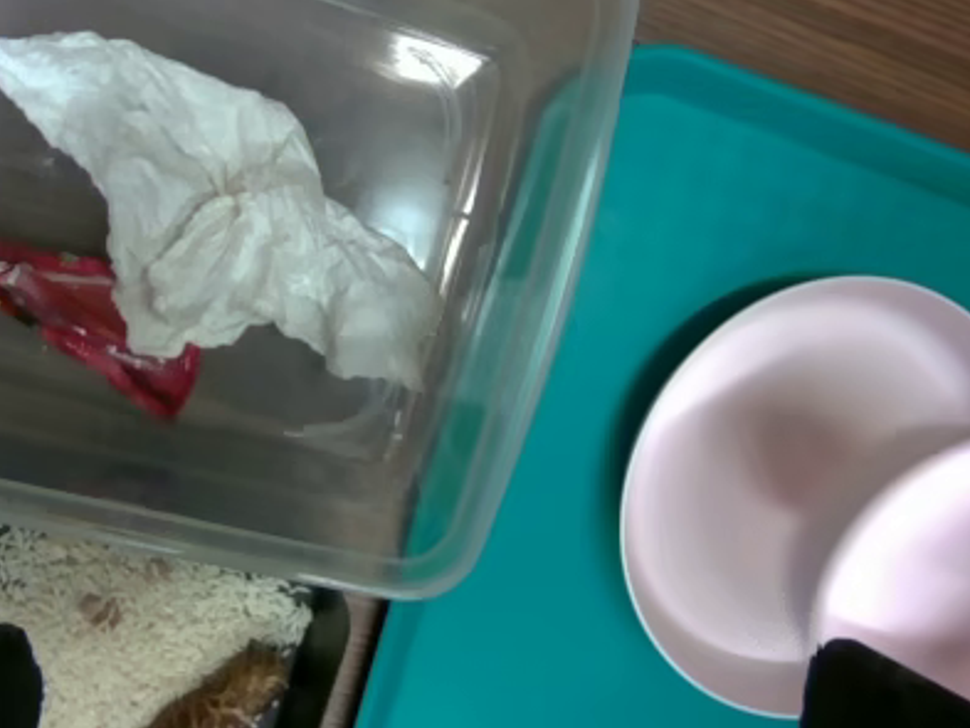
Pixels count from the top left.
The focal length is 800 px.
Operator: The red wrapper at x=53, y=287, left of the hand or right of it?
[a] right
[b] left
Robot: [b]
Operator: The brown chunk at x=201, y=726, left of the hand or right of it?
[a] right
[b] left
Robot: [b]
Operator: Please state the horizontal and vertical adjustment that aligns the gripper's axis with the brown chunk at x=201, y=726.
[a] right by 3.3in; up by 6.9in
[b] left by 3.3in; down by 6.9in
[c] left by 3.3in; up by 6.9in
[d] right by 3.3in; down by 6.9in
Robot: [b]
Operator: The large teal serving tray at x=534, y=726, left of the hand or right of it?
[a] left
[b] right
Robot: [b]
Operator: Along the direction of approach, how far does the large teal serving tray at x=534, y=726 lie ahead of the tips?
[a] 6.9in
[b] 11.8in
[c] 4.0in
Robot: [a]
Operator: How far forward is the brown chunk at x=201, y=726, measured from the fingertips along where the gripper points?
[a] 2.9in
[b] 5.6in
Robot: [b]
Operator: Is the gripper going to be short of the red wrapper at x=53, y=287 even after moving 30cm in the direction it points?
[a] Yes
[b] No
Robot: [b]
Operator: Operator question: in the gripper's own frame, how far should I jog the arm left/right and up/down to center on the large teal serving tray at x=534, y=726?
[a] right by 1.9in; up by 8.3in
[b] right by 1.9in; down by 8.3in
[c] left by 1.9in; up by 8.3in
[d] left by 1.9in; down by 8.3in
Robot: [b]
